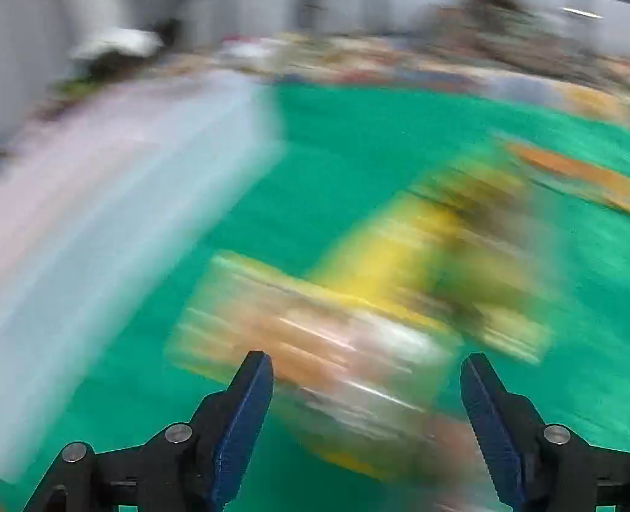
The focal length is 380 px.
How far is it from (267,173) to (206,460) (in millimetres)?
367

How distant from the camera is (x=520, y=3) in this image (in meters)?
0.857

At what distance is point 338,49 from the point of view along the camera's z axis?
40.28 inches

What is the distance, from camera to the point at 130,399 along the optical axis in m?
0.236

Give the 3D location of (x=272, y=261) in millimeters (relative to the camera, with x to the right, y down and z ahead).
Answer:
(-35, 4, 310)

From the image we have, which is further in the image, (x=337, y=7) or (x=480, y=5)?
(x=337, y=7)

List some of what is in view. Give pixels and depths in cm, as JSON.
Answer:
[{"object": "box wall", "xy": [81, 248], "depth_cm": 27.5}]

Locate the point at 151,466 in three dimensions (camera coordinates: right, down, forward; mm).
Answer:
(-36, 44, 66)

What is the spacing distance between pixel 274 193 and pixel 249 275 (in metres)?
0.146

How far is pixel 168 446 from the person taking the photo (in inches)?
2.85

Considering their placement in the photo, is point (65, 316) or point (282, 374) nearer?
point (282, 374)

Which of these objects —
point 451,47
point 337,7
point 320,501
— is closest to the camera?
point 320,501

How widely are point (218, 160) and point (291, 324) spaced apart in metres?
0.256

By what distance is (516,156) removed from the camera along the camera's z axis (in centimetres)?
36.5

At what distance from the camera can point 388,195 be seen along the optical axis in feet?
1.137

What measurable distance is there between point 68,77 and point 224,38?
804 mm

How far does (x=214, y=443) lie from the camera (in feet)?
0.247

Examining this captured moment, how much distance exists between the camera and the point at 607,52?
2.569 ft
